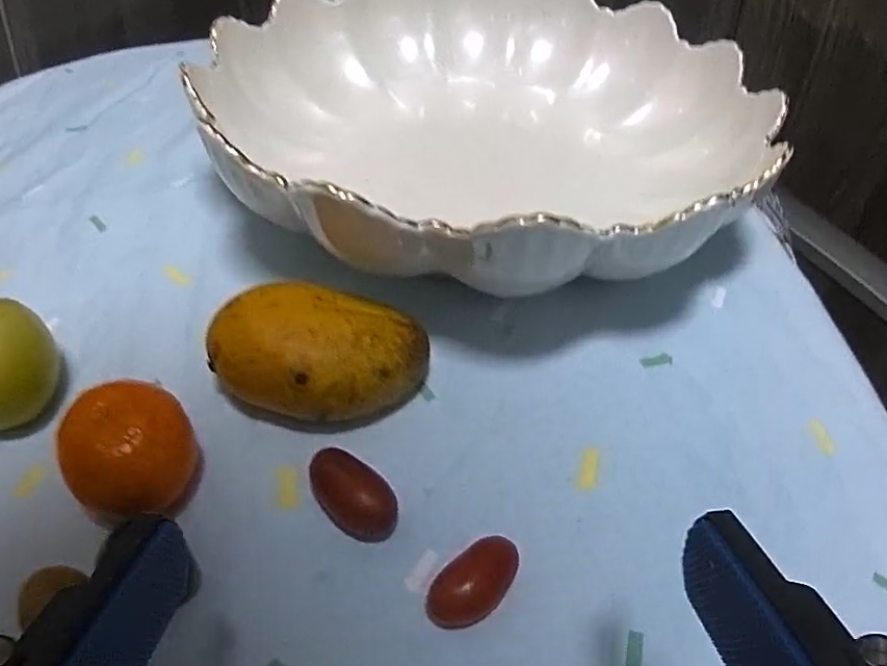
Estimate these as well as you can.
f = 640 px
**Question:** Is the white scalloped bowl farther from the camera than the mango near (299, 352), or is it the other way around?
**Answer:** The white scalloped bowl

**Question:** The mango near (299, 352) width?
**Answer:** Approx. 1.8 inches

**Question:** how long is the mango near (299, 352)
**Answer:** Approx. 2.9 inches

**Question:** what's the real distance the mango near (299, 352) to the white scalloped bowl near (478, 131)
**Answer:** Approx. 8.1 inches

